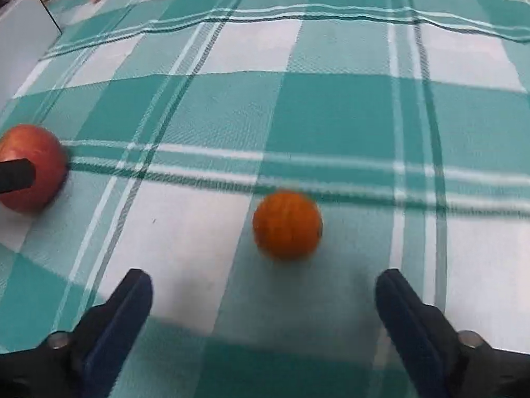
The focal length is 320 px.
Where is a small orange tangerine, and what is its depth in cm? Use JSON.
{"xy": [287, 218], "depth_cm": 13.7}
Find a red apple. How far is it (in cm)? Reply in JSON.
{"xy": [31, 143], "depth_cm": 18.3}
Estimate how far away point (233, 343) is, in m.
0.134
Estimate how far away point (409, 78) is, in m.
0.194
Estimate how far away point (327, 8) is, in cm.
26.0
